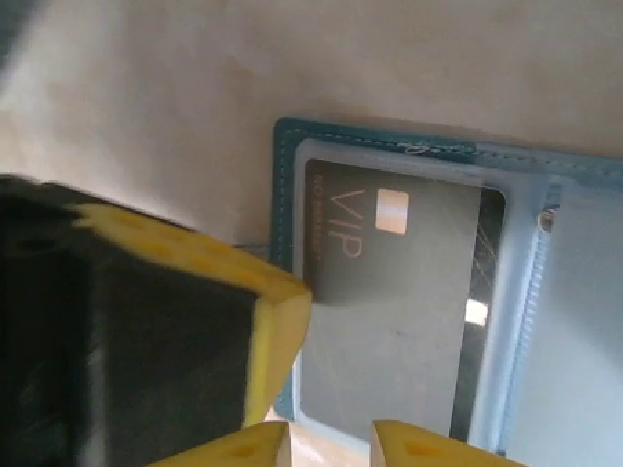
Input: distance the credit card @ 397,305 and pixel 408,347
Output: about 1.3 centimetres
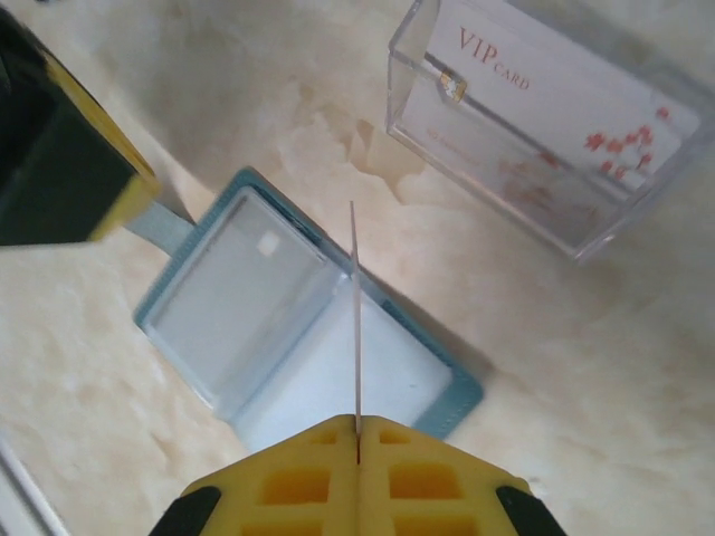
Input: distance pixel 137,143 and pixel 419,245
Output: about 16.8 centimetres
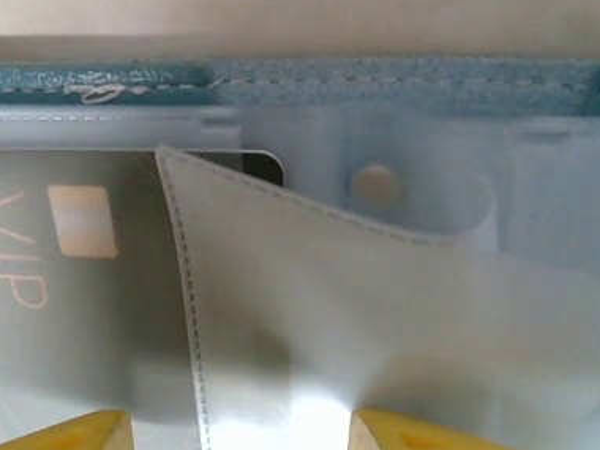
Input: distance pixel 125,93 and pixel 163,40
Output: about 0.8 centimetres
